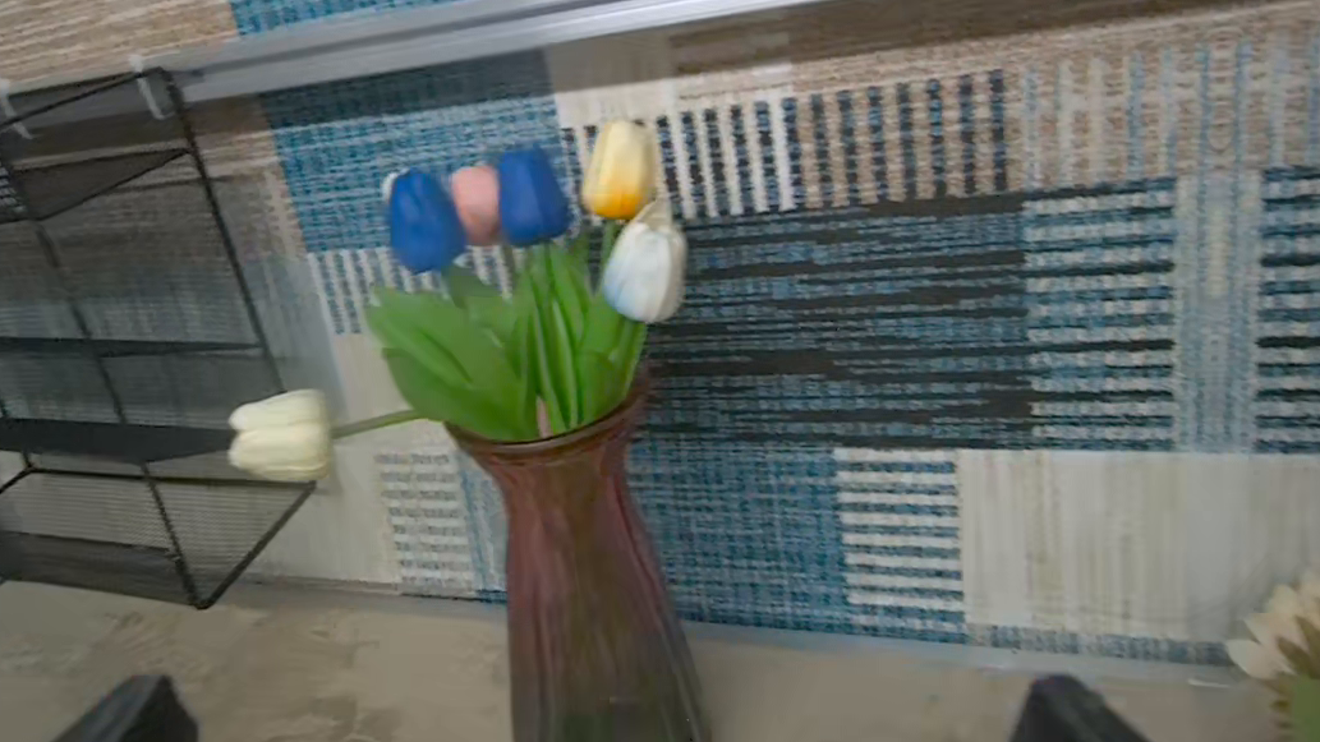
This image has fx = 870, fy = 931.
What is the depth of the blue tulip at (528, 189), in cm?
39.0
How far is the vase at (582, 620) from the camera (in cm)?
42.7
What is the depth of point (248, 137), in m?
0.603
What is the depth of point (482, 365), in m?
0.385
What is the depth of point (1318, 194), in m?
0.409
